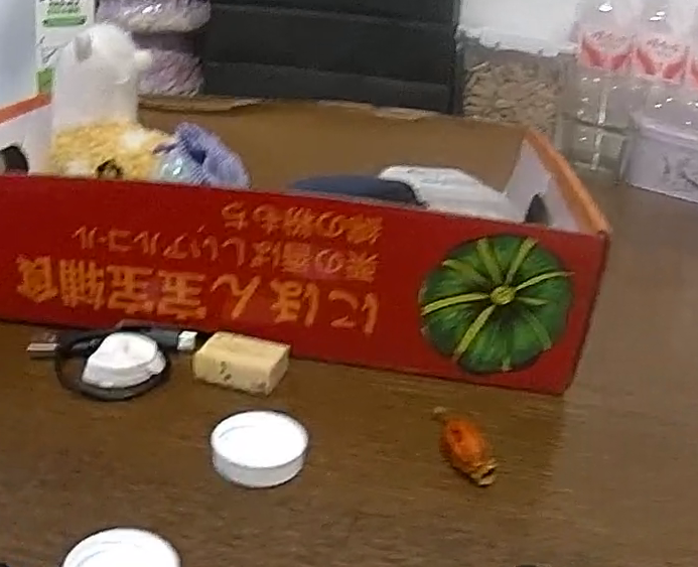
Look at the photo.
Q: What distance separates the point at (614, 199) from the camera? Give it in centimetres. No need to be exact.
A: The depth is 64 cm.
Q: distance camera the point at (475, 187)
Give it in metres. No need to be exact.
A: I'd say 0.42 m.
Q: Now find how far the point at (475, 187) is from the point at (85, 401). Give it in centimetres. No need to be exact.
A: Roughly 25 cm in a straight line.
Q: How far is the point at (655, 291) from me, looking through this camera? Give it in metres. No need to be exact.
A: Approximately 0.44 m.
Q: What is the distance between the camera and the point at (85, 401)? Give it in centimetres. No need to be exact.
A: It's about 27 cm away.
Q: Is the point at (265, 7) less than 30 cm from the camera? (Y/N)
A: N
